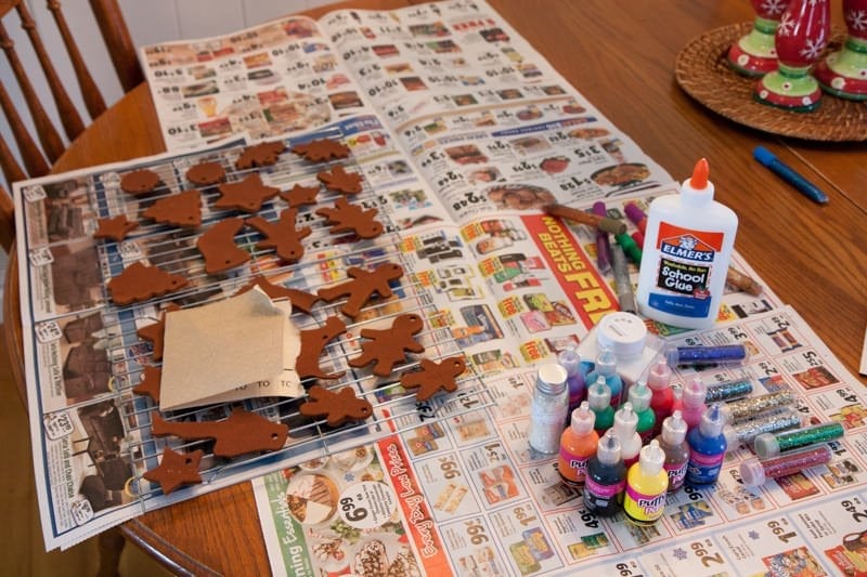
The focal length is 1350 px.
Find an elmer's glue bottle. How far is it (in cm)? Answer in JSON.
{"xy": [686, 256], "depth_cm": 125.0}
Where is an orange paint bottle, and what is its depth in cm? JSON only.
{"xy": [578, 446], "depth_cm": 110.4}
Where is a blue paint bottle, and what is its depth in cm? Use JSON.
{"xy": [707, 448], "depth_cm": 110.8}
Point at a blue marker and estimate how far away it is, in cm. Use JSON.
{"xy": [789, 174], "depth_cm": 148.3}
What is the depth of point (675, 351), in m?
1.242
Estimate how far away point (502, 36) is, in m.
1.801
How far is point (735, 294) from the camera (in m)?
1.333
